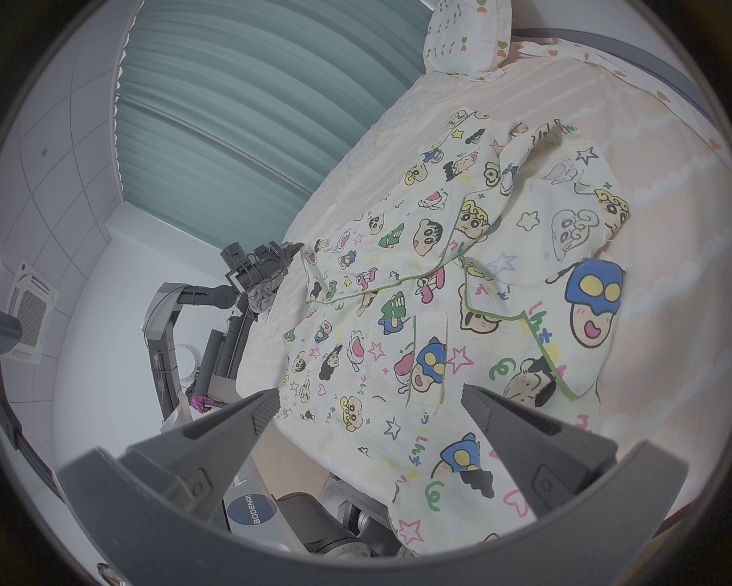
Looking at this photo, what's the depth of the spot at <431, 390>?
Options: 159 mm | 82 mm
159 mm
depth from camera for the spot at <330, 114>
Options: 1078 mm | 2189 mm
1078 mm
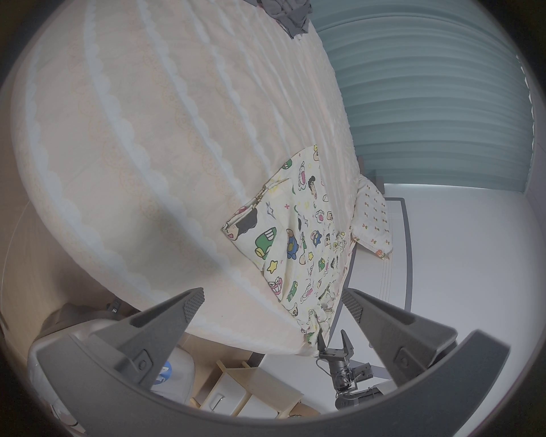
Looking at this photo, what's the depth of the spot at <333, 336>?
Options: 1432 mm | 672 mm | 315 mm
672 mm
depth from camera for the spot at <157, 301>
Options: 711 mm | 211 mm | 115 mm | 387 mm
115 mm
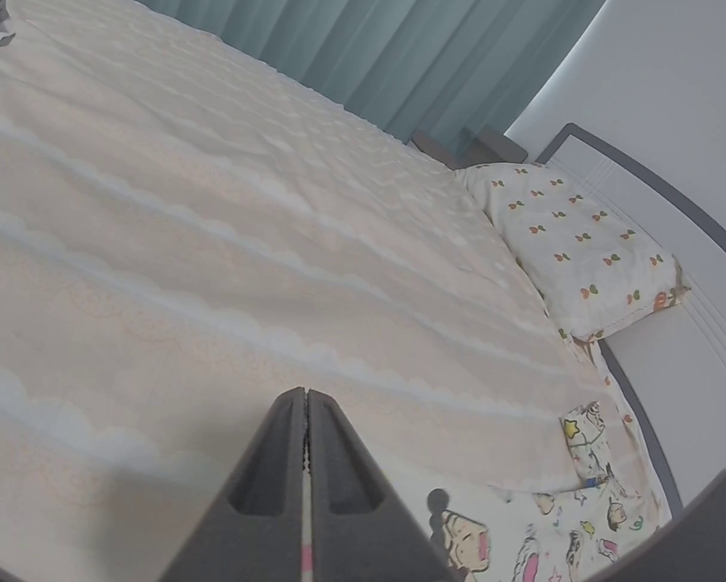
Looking at this photo, what's the depth of the spot at <517, 43>?
Options: 165 mm | 555 mm | 302 mm | 1018 mm
1018 mm
depth from camera for the spot at <104, 104>
Options: 107 mm | 60 mm | 190 mm
190 mm
